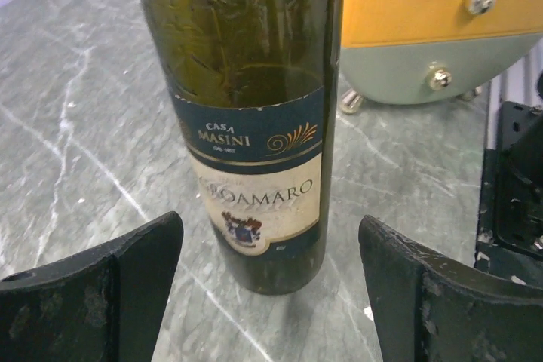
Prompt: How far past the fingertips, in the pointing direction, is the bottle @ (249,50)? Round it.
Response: 0.02 m

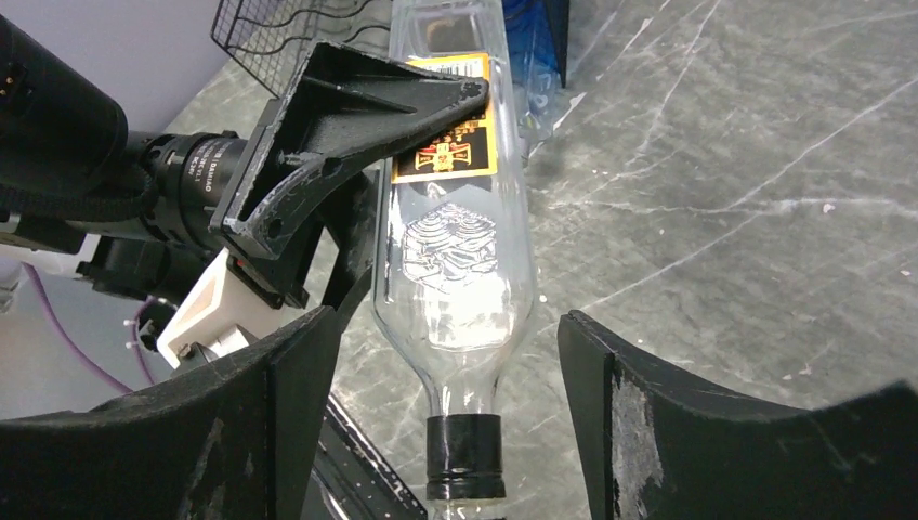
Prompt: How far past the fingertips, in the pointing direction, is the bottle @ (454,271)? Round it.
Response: 0.03 m

